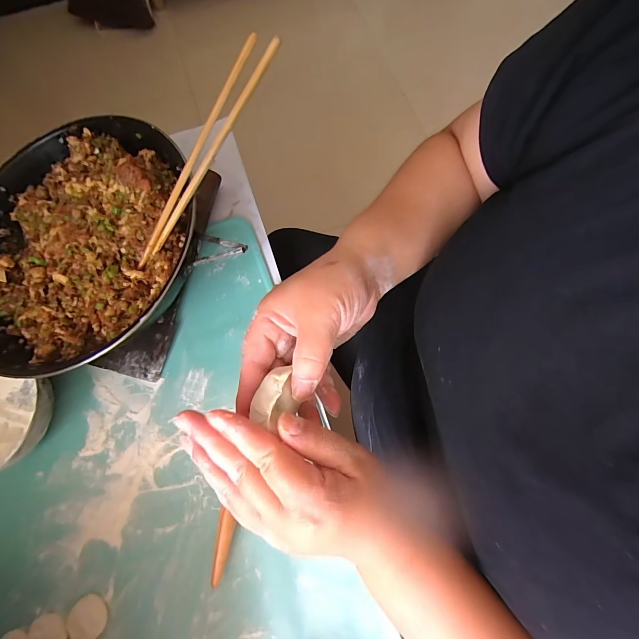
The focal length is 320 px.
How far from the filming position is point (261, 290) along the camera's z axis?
0.43m

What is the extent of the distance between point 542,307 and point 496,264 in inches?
1.37

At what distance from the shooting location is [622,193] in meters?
0.14

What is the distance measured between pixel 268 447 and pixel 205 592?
295mm

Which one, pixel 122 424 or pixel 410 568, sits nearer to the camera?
pixel 410 568

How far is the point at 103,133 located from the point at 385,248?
1.336 ft

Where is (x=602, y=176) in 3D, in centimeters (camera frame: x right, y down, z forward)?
(13.1, -6.6, 14.7)

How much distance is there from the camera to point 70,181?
0.38 meters

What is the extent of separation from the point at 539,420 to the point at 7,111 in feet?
7.76

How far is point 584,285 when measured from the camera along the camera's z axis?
149 millimetres

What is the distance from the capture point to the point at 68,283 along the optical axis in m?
0.35

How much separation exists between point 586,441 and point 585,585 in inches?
2.36

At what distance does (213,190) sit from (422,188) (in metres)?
0.32

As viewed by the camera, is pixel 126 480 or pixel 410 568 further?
pixel 126 480

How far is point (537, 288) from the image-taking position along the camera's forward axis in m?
0.16

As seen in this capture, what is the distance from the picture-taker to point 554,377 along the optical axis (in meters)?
0.16

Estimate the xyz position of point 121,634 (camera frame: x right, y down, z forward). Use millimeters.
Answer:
(-204, 325, 328)

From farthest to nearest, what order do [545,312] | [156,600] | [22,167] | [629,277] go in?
[22,167] → [156,600] → [545,312] → [629,277]

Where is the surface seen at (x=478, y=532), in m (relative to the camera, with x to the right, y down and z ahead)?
(0.094, 0.125, 0.186)

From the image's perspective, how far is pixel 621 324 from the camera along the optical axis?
14.0 cm

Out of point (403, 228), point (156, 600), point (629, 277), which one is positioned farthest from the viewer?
point (156, 600)

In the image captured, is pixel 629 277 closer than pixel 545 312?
Yes

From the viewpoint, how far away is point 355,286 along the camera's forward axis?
0.20m
